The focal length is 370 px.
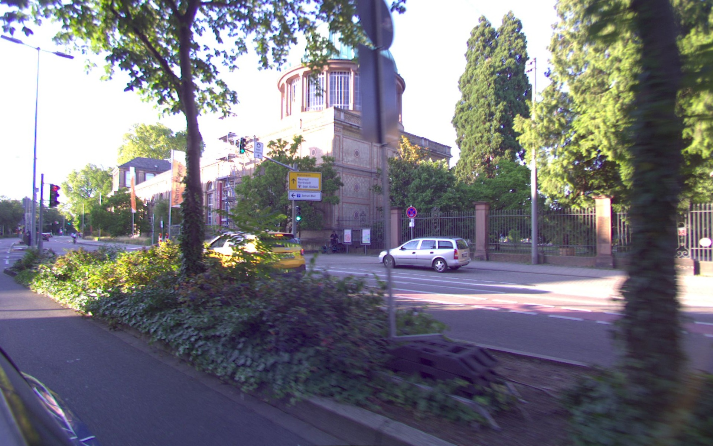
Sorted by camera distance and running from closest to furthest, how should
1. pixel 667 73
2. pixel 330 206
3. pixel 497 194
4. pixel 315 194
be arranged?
pixel 667 73 < pixel 315 194 < pixel 330 206 < pixel 497 194

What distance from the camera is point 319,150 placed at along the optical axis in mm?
28768

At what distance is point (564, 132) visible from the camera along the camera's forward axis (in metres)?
16.7

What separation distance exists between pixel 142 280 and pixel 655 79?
793cm

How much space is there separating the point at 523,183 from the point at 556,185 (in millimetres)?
15709

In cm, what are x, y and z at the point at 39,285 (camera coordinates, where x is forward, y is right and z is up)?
(927, -780, -156)

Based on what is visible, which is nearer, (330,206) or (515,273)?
(515,273)

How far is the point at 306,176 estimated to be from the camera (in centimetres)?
2221

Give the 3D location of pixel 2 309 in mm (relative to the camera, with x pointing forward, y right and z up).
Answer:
(7317, -6883, -1685)

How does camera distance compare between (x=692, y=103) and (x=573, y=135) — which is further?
(x=573, y=135)

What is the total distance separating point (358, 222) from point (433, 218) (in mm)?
5798

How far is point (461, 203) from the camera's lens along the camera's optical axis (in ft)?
75.8

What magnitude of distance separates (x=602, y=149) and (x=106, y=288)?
64.7 ft

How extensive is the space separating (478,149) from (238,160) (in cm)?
3153

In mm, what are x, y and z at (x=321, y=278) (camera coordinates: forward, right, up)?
(13043, -1038, -1959)

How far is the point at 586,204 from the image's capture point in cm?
1724

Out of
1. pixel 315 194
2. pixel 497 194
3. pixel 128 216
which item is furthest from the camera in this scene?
pixel 128 216

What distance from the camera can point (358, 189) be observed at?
96.8 feet

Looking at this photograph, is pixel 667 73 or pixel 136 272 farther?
pixel 136 272

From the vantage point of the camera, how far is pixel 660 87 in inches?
83.8

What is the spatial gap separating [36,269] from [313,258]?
37.7ft

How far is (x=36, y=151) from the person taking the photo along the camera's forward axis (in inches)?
580

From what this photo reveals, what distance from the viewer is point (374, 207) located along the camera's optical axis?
3081 cm
